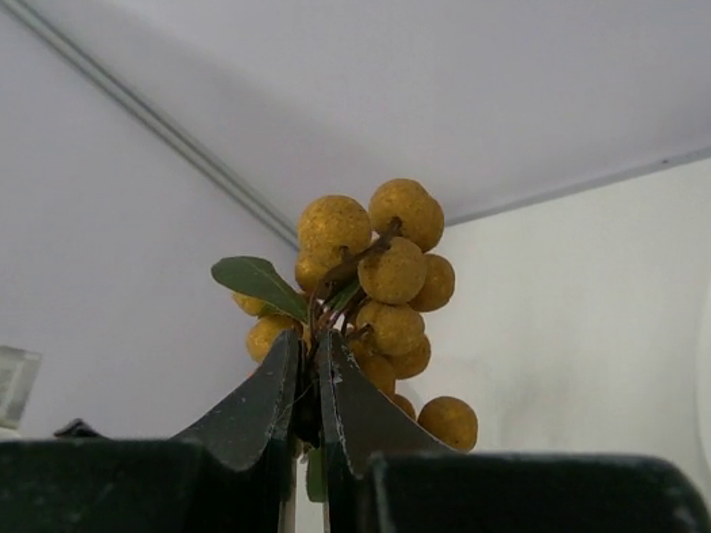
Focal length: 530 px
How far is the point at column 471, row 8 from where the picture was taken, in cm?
Roughly 55.7 centimeters from the viewpoint.

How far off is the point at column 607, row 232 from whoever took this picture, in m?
Depth: 0.611 meters.

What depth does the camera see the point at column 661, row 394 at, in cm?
Looks like 46.1 centimeters.

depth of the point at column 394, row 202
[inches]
Close to 7.6 inches.

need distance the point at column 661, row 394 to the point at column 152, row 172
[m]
Roughly 0.772 meters in a straight line.

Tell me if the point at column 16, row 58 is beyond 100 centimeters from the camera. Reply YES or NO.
NO.

